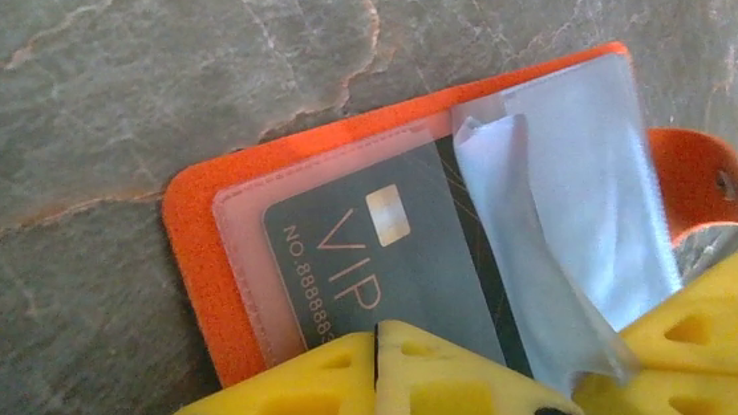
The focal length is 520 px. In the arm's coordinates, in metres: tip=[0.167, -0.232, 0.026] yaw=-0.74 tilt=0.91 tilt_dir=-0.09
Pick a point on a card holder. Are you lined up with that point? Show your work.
Card holder: at (210, 239)
Where the gripper would land if lowered straight down: (325, 333)
Gap right in the image ≈ -0.026 m
Gap up in the image ≈ 0.021 m
Image right, in the arm's axes = (cos(yaw), sin(yaw)) = (cos(-0.74), sin(-0.74)) = (0.738, -0.674)
Image up, in the arm's axes = (-sin(yaw), cos(yaw)) = (0.674, 0.738)
Move = gap right × image right + gap up × image up = -0.026 × (0.738, -0.674) + 0.021 × (0.674, 0.738) = (-0.005, 0.033) m
Target = tip + move = (0.167, -0.232) + (-0.005, 0.033) = (0.162, -0.199) m
Distance to move = √((-0.005)² + 0.033²) = 0.033 m
Lined up (within 0.02 m)? 0.033 ≥ 0.02, so no
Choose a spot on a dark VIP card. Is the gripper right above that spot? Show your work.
Dark VIP card: at (398, 264)
Where the gripper would land if lowered straight down: (325, 333)
Gap right in the image ≈ 0.013 m
Gap up in the image ≈ 0.013 m
Image right, in the arm's axes = (cos(yaw), sin(yaw)) = (cos(-0.74), sin(-0.74)) = (0.738, -0.674)
Image up, in the arm's axes = (-sin(yaw), cos(yaw)) = (0.674, 0.738)
Move = gap right × image right + gap up × image up = 0.013 × (0.738, -0.674) + 0.013 × (0.674, 0.738) = (0.018, 0.001) m
Target = tip + move = (0.167, -0.232) + (0.018, 0.001) = (0.185, -0.231) m
Distance to move = √(0.018² + 0.001²) = 0.018 m
Lined up (within 0.02 m)? 0.018 < 0.02, so yes
